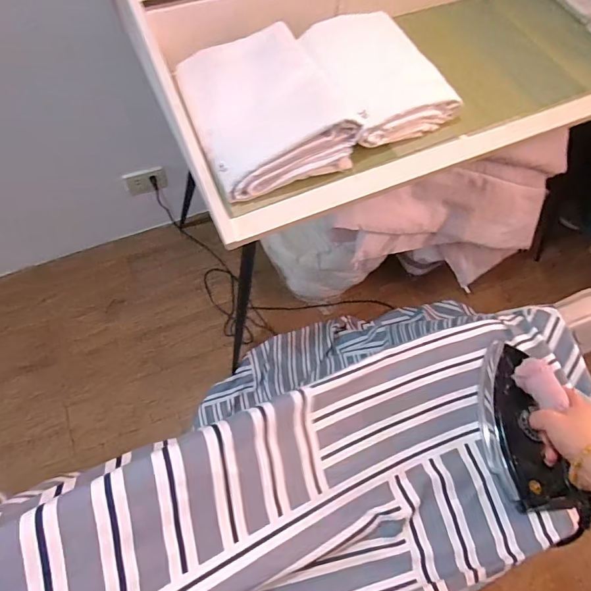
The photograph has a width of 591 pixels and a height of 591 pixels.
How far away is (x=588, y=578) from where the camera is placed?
44.40 inches

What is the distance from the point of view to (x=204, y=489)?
0.435 m

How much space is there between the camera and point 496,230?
112.3cm

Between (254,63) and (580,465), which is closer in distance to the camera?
(580,465)

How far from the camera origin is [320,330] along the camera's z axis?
1343mm

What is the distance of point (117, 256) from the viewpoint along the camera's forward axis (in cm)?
145.2

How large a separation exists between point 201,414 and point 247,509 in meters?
0.798

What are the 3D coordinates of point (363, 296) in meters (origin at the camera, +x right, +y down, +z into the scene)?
(0.233, 0.003, 1.427)

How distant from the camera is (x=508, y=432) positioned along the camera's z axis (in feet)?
1.807

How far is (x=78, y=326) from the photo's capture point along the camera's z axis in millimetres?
1332

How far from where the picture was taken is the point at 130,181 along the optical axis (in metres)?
1.226

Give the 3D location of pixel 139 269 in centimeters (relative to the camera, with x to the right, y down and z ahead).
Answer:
(-53.5, -8.9, 142.8)

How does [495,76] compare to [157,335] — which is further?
[157,335]

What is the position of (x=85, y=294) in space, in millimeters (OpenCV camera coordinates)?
(-702, -3, 1397)

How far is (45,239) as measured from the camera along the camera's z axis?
4.598 ft

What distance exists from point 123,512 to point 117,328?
102.9 cm

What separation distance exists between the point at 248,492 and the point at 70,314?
44.77 inches

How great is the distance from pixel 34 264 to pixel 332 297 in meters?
1.005

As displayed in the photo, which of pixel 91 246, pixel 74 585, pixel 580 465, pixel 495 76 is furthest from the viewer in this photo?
pixel 91 246

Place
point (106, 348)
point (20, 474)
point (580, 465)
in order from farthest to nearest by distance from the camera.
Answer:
point (106, 348) → point (20, 474) → point (580, 465)

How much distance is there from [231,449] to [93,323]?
1.052 m

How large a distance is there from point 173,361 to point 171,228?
476 millimetres
